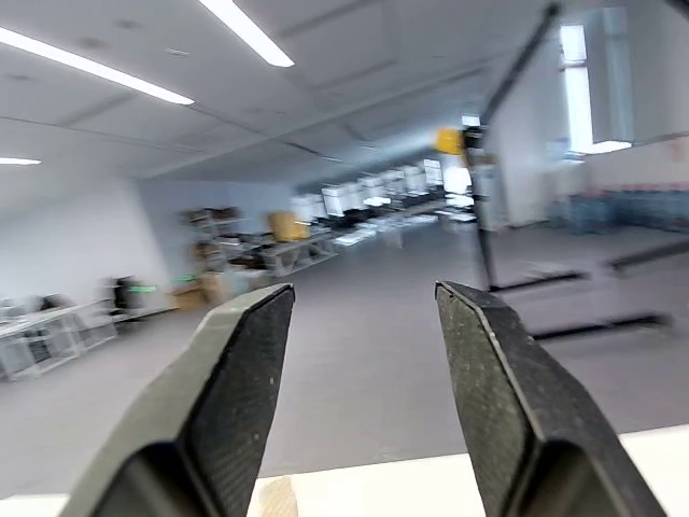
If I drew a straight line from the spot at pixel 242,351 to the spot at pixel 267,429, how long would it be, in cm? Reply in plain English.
Going straight from the spot at pixel 242,351 to the spot at pixel 267,429 covers 2.4cm.
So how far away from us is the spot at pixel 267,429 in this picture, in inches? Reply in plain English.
The distance between the lens and the spot at pixel 267,429 is 3.1in.
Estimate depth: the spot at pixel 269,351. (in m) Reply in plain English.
The distance from the camera to the spot at pixel 269,351 is 0.081m.
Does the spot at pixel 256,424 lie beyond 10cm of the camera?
no
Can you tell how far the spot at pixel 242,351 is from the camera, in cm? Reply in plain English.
Along the camera's viewing axis, the spot at pixel 242,351 is 6.7cm out.
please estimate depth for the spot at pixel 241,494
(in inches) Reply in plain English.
From the lens, the spot at pixel 241,494 is about 2.7in away.
